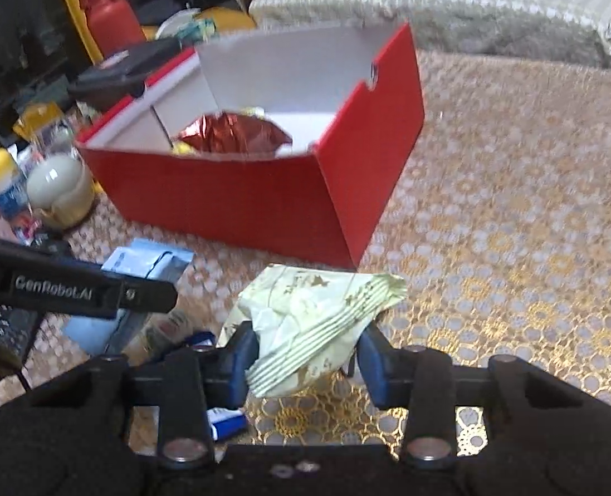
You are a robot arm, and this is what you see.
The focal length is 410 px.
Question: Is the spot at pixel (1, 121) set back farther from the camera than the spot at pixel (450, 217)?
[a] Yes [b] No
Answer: a

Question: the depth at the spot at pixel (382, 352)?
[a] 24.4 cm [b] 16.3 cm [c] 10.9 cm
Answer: c

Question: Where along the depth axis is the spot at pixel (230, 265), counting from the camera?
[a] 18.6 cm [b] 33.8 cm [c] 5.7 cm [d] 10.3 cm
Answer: b

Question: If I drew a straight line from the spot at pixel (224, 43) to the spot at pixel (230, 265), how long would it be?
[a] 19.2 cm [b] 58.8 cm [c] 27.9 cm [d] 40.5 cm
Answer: c

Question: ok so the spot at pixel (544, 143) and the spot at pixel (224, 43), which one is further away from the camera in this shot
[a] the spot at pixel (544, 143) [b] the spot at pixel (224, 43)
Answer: b

